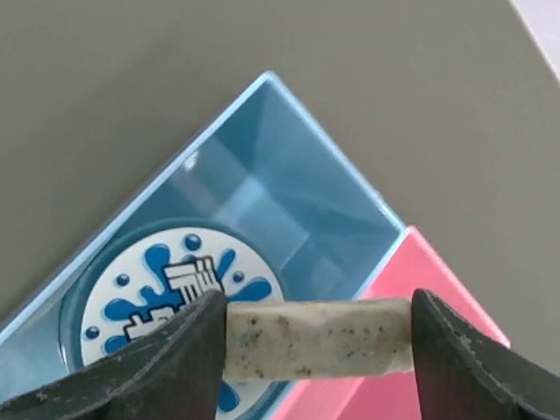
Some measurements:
Is the surface at 95,409 farther from the camera than the surface at 287,103? Yes or no?
No.

Tell which is farther away: the surface at 373,344 or the surface at 169,12. Answer in a sentence.
The surface at 169,12 is further away.

Give the 3D distance separating the surface at 439,237 and the surface at 169,12. Answer in a sentence.
It's about 17.7 cm.

Does the surface at 80,343 fall at a range of less than 6 cm from the camera? Yes or no?
No.

In this photo, does the surface at 439,237 lie less than 14 cm from the point the shot was taken from? Yes or no?
No.

